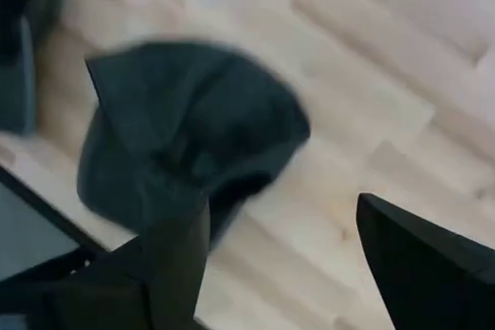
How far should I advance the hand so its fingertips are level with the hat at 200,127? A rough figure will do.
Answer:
0.19 metres
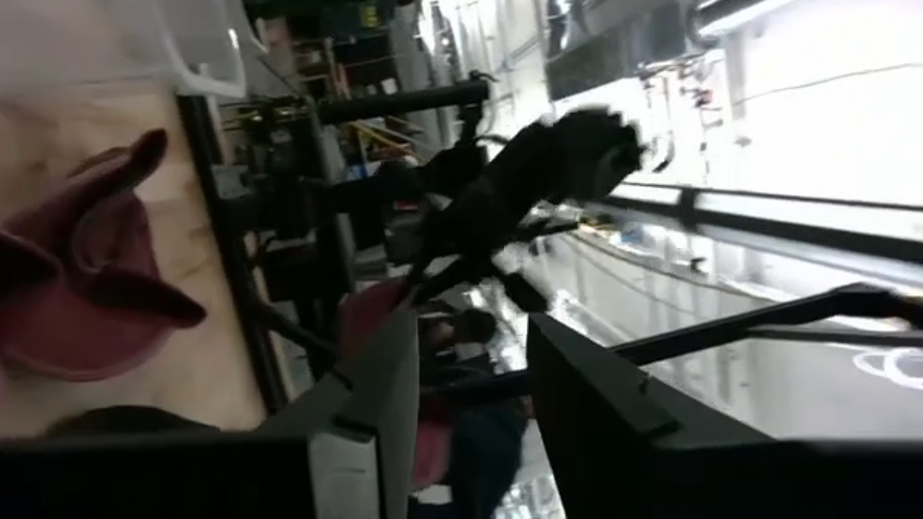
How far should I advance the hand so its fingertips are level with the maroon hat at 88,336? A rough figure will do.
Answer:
0.21 metres
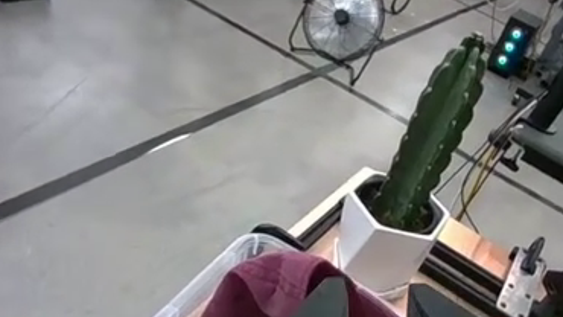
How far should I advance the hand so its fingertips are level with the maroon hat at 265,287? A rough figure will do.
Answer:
0.29 metres
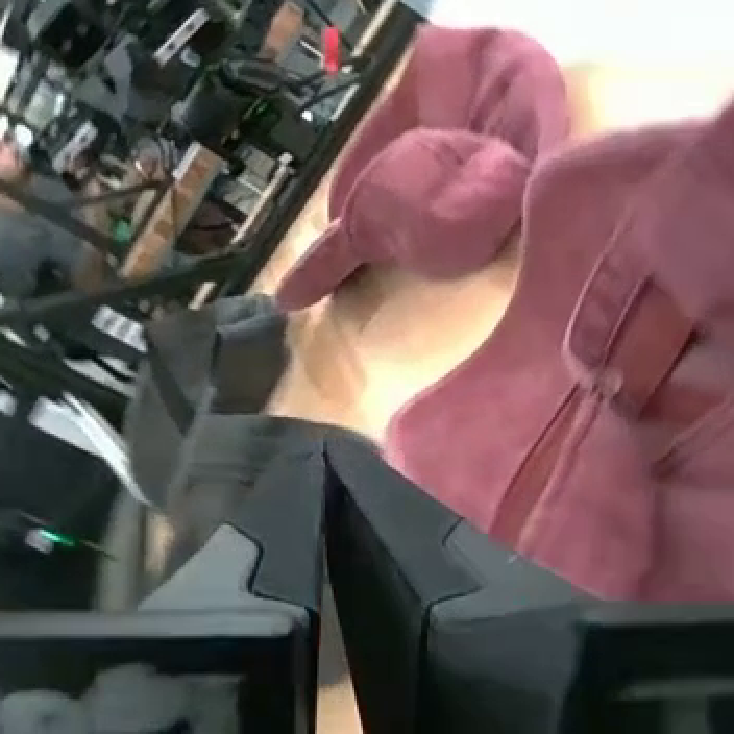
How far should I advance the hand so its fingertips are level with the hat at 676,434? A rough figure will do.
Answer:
0.10 metres
